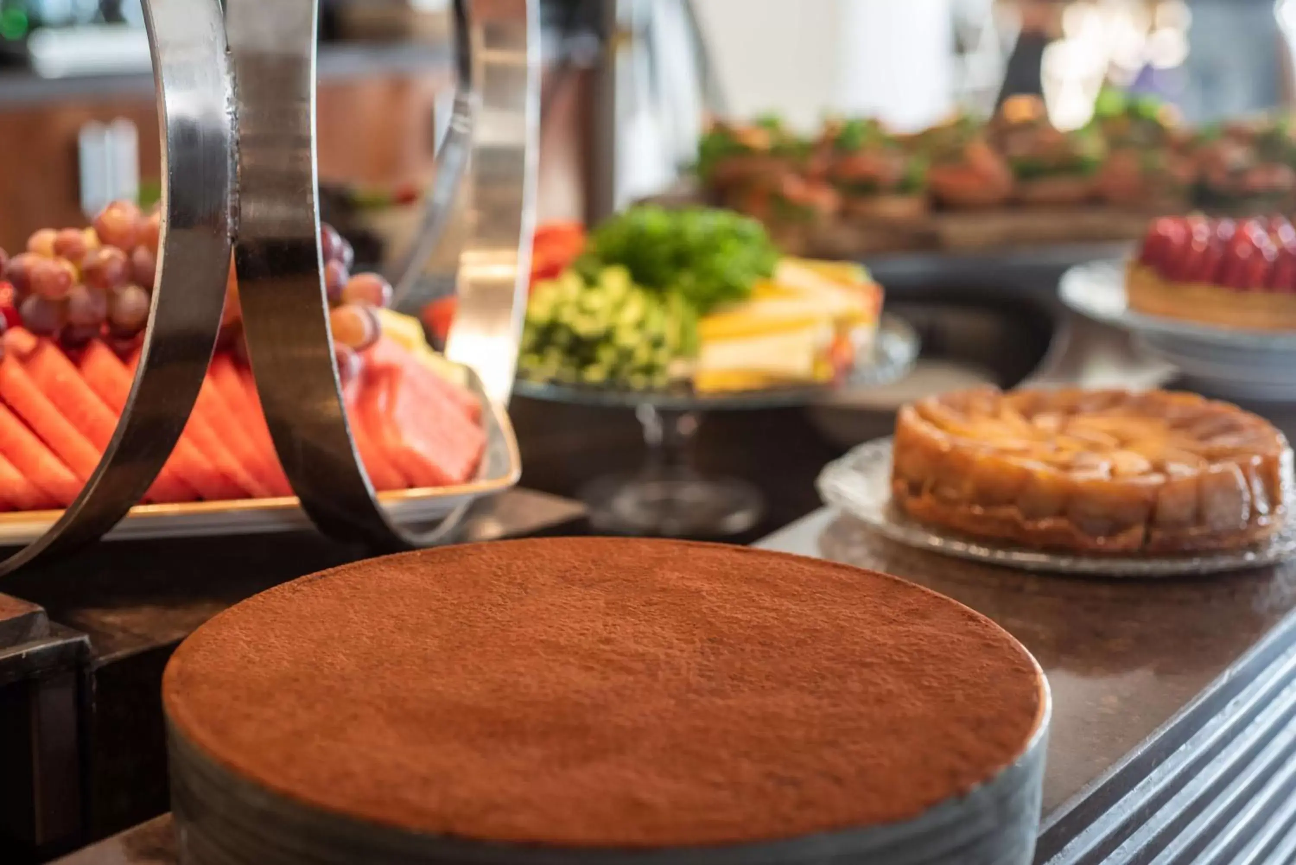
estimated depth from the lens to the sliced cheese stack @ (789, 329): 178.7cm
